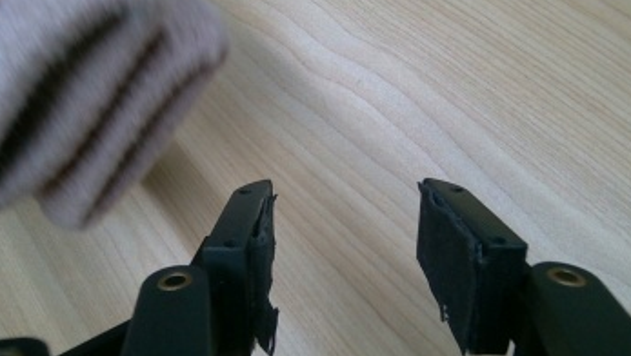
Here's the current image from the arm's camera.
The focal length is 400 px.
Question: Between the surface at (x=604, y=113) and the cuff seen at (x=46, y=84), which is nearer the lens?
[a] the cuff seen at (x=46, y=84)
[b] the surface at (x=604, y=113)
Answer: [a]

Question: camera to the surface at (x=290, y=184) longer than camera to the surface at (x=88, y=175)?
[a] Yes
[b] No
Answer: [a]

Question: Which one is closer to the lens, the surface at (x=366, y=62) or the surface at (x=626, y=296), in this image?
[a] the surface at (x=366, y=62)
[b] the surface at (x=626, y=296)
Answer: [b]

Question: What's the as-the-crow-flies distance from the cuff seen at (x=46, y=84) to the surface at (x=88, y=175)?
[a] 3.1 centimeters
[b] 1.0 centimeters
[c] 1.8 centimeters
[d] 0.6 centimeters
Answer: [a]

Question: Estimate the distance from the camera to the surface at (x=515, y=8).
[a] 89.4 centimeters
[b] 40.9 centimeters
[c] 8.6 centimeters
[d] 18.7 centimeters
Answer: [d]

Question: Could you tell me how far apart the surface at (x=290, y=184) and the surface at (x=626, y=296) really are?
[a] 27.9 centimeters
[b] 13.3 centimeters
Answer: [b]

